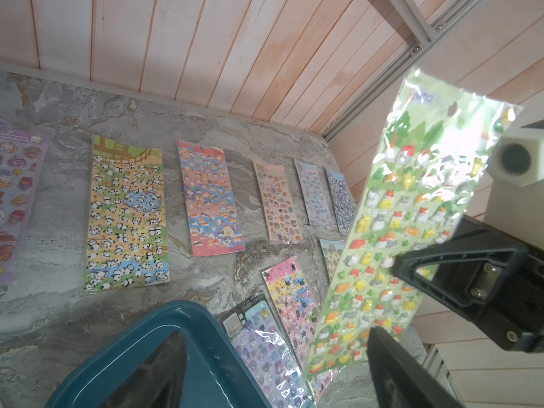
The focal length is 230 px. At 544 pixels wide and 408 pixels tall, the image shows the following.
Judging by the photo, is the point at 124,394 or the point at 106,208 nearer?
the point at 124,394

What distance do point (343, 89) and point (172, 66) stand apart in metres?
0.49

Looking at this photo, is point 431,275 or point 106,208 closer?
point 431,275

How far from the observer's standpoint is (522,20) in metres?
0.50

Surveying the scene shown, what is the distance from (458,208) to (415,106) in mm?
76

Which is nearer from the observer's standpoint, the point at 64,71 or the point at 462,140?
the point at 462,140

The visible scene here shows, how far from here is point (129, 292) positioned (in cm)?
29.9

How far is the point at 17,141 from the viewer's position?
0.30 meters

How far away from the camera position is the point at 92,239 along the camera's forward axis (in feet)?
0.98

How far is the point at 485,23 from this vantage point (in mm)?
543

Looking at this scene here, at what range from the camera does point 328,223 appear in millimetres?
604

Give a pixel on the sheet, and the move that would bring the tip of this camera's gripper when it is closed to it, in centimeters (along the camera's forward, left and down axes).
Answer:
[405,225], offset (4.5, -8.0, -4.0)

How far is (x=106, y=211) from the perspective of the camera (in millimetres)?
325

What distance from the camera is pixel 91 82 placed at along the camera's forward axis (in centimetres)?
40.7

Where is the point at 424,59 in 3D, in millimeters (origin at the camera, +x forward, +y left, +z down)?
(633, -427, -377)

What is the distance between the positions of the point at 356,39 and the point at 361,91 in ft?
0.64

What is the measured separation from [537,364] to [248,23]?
95.2 centimetres

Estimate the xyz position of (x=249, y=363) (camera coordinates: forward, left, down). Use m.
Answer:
(0.341, 0.034, 0.226)
